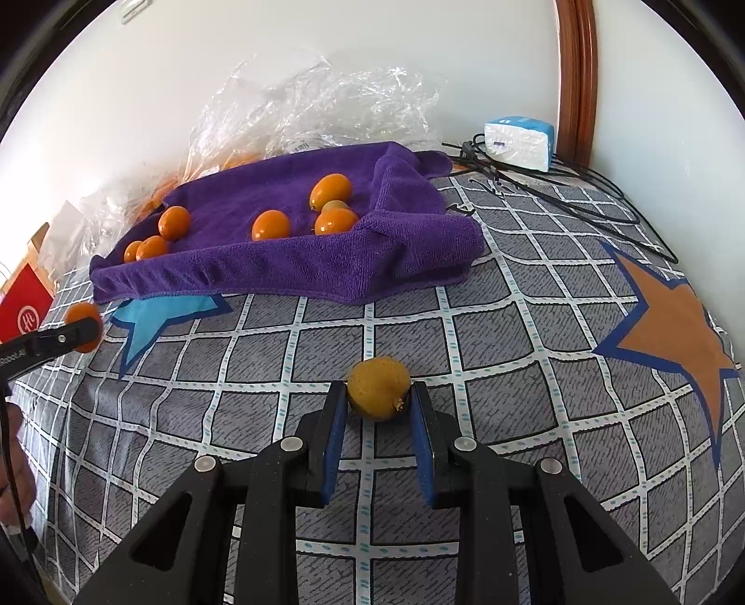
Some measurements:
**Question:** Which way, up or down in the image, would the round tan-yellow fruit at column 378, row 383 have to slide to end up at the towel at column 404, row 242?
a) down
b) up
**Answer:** b) up

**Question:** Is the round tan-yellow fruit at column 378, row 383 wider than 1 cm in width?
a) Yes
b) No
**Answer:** a) Yes

